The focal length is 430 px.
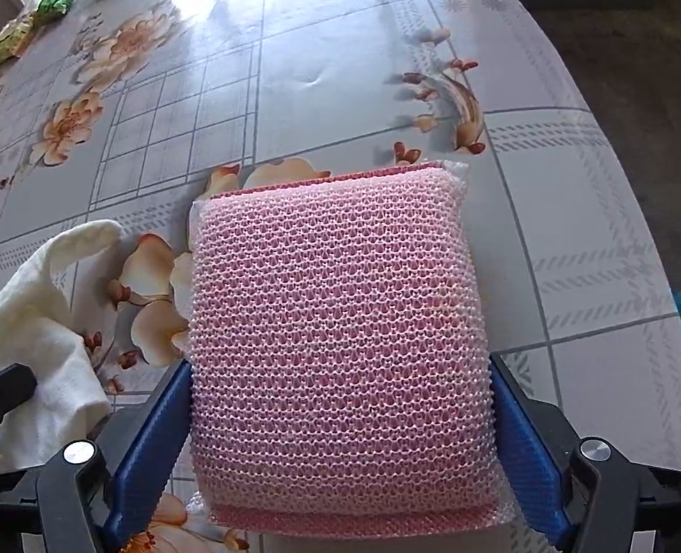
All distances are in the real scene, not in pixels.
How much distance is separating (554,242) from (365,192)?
0.231ft

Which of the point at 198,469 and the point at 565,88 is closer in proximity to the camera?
the point at 198,469

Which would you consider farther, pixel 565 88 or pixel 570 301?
pixel 565 88

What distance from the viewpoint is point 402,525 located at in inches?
3.77

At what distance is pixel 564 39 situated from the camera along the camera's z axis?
755 millimetres

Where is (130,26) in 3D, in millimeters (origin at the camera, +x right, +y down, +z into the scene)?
(-173, -203, 277)

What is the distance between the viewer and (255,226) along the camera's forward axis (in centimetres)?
12.3

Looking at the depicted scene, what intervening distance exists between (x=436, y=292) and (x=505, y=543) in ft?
0.271

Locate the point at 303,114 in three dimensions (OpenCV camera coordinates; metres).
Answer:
(-0.017, -0.074, 0.186)

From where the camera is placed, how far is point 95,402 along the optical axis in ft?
0.459

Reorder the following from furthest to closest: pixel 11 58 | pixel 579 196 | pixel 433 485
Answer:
pixel 11 58 > pixel 579 196 > pixel 433 485

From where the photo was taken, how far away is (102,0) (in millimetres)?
329

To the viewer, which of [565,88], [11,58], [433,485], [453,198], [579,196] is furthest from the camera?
[11,58]

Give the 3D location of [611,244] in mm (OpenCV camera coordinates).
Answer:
(97, -11, 132)

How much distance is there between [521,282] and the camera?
134 mm

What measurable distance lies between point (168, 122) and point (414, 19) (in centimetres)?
14.4

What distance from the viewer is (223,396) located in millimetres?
104

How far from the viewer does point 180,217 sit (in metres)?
0.180

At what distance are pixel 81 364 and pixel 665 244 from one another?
770 millimetres

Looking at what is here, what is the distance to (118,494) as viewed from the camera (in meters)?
0.065

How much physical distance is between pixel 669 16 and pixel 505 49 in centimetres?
113.0

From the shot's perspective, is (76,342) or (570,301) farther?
(76,342)
